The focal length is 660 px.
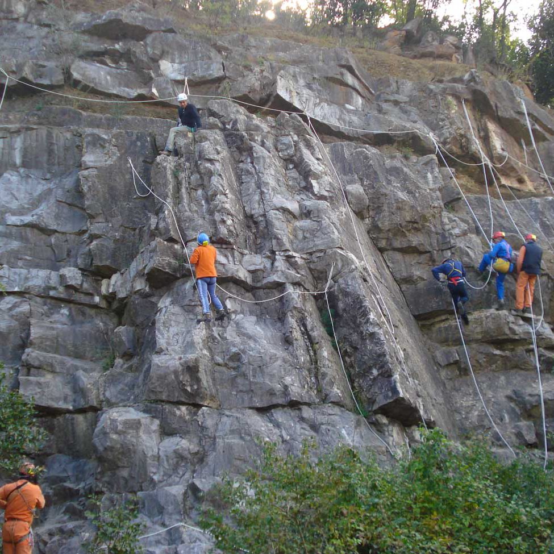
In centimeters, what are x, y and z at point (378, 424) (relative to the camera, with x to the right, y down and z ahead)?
(175, 256, 1137)

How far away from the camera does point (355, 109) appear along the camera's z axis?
20234 mm

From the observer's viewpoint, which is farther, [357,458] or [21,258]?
[21,258]

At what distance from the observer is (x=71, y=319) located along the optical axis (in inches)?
526

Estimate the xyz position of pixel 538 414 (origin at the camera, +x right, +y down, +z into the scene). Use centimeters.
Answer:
(533, 280, 1337)

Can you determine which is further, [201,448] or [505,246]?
[505,246]

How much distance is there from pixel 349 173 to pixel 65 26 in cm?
1068

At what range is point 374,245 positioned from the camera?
52.0 ft

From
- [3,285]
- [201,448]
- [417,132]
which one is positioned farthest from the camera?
[417,132]

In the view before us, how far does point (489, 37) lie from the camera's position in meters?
25.4

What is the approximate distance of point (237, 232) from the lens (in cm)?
1363

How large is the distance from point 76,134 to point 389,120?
8.77 meters

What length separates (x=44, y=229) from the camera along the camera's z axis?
1476cm

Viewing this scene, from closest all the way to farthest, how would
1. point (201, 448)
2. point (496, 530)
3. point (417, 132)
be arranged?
point (496, 530) < point (201, 448) < point (417, 132)

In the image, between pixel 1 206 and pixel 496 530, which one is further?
pixel 1 206

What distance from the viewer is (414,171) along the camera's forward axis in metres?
17.7

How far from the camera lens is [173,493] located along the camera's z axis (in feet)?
32.1

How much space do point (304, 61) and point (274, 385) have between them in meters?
13.7

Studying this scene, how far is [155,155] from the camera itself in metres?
16.3

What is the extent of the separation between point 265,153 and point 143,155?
311cm

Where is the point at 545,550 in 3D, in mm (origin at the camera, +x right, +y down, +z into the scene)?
(3217, 3278, 7855)

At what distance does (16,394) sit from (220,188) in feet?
19.3

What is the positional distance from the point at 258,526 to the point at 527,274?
373 inches
